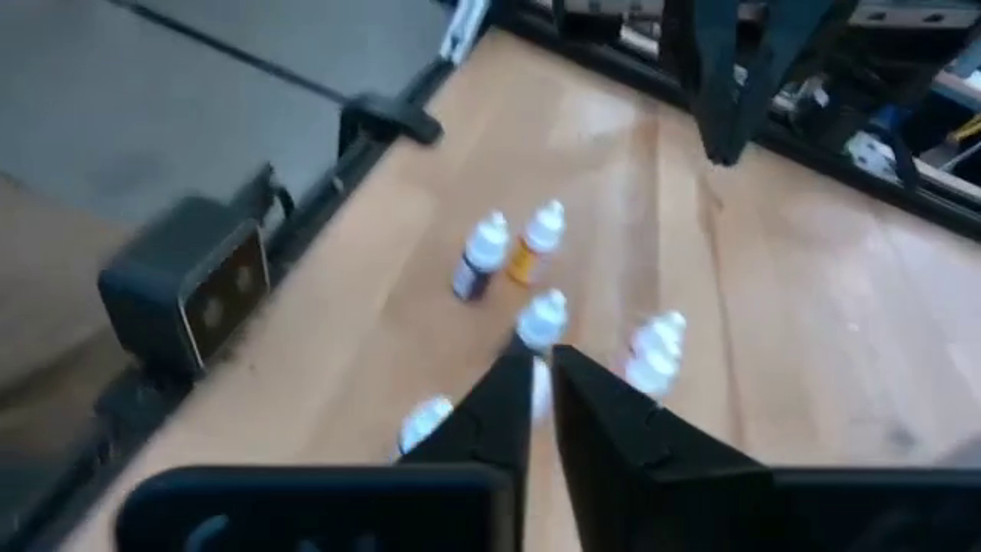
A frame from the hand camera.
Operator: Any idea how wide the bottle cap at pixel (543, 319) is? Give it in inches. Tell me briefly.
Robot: About 1.0 in across.
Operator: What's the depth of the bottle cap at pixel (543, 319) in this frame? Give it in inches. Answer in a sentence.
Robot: The camera is 7.8 in from the bottle cap at pixel (543, 319).
